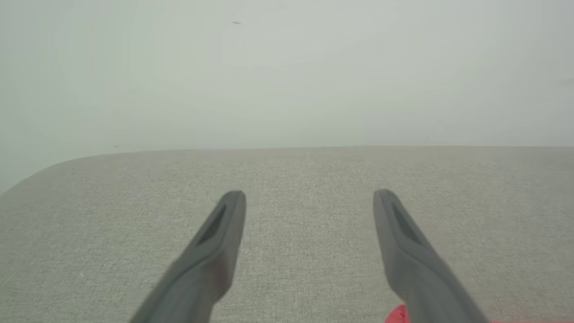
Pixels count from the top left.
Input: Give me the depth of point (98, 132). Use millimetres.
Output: 681 millimetres.
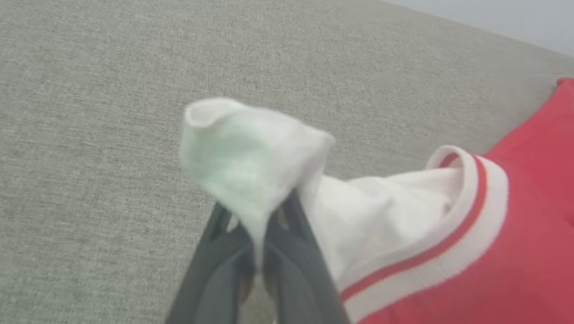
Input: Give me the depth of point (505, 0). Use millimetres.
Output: 644 millimetres.
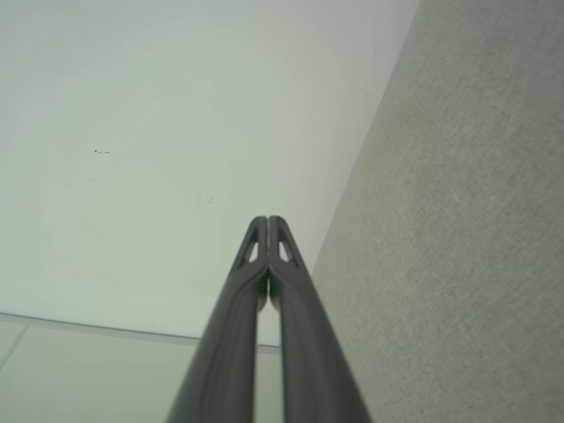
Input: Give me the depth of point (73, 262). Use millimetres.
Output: 794 millimetres.
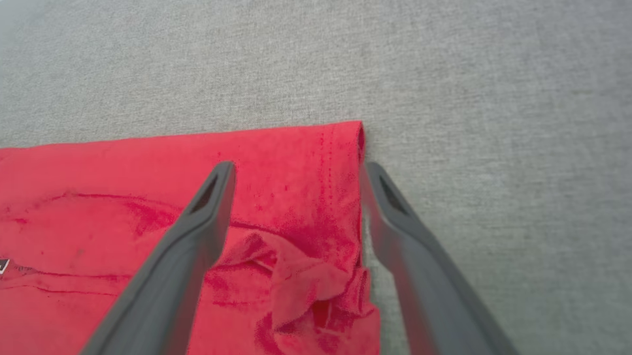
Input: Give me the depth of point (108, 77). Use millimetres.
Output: 228 millimetres.
